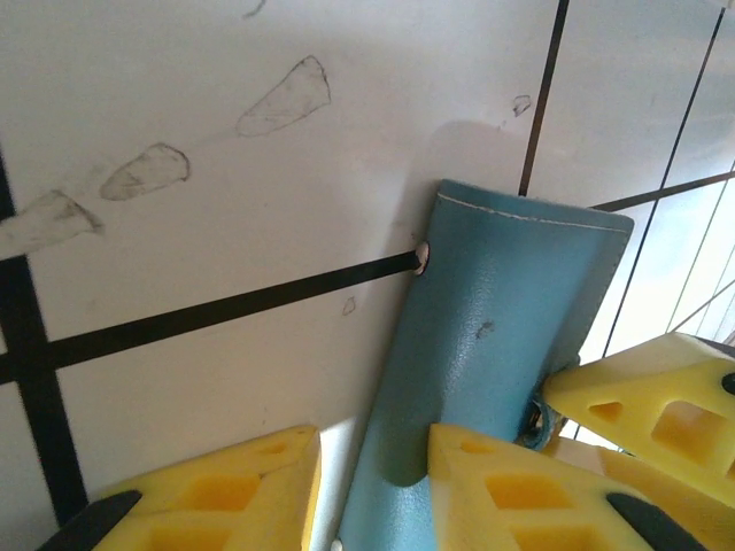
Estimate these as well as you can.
Please tell me the depth of the spot at pixel x=645, y=154 as seen from the camera.
~15.1 cm
How far does the spot at pixel x=210, y=222 lie from the point of view of this shot?
~6.1 cm
Is the spot at pixel x=685, y=263 out past 30 cm from the camera? (Y/N)
N
For this image, determine the depth of the spot at pixel x=62, y=475.
~6.0 cm
